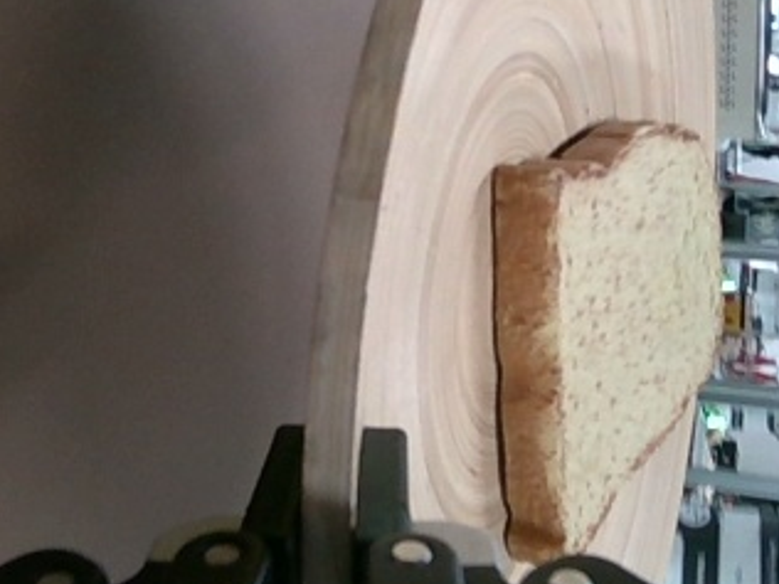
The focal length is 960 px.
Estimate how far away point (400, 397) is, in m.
0.196
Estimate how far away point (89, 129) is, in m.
0.260
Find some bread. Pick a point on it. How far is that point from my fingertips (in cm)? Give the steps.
Where the fingertips would meet: at (337, 519), depth ~ 16.4 cm
Bread: at (605, 227), depth ~ 25.3 cm
Forward = object depth - fingertip depth = 25.3 - 16.4 = 8.9 cm
Right of the fingertips ~ 6.5 cm
Down from the fingertips ~ -4.4 cm
Straight-line distance = sqrt(forward**2 + right**2 + down**2) = sqrt(8.9**2 + 6.5**2 + (-4.4)**2) = 11.9 cm
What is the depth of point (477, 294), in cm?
23.0
